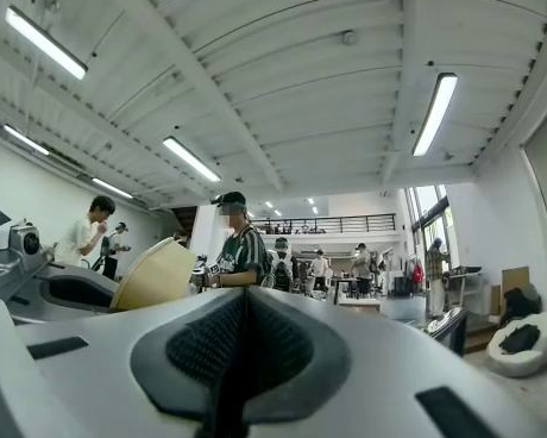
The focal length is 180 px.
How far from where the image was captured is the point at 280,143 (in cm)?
274.0

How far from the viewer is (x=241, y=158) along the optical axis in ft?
10.435

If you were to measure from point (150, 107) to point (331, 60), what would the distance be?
2.438m

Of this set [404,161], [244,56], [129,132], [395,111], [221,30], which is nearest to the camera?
[221,30]

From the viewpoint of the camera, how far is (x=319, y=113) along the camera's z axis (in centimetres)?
211.6

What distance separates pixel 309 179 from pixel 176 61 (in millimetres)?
3204

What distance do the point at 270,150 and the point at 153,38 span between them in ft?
7.514

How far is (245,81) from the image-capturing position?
166.4 cm

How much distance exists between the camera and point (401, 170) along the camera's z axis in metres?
3.300

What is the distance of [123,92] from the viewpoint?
1548mm

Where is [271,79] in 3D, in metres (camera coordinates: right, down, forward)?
(0.026, -1.537, 1.646)

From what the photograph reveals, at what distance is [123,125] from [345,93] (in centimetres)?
344.9

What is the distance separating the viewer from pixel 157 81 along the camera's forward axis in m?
1.515

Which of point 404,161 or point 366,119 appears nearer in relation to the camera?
point 366,119

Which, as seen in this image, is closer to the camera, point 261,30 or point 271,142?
point 261,30

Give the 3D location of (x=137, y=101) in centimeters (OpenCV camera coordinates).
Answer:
(-188.6, -162.9, 175.1)

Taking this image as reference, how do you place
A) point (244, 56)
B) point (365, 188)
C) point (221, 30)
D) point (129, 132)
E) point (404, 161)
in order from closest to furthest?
point (221, 30) → point (244, 56) → point (129, 132) → point (404, 161) → point (365, 188)

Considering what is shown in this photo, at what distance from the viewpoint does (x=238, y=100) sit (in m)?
1.924

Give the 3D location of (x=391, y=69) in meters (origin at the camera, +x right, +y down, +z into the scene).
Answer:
(1.351, -1.531, 1.403)

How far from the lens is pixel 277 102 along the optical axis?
6.451 feet

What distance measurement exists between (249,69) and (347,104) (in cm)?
127.5

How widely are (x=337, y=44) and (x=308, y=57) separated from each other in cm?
31.3

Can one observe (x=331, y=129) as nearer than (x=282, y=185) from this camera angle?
Yes
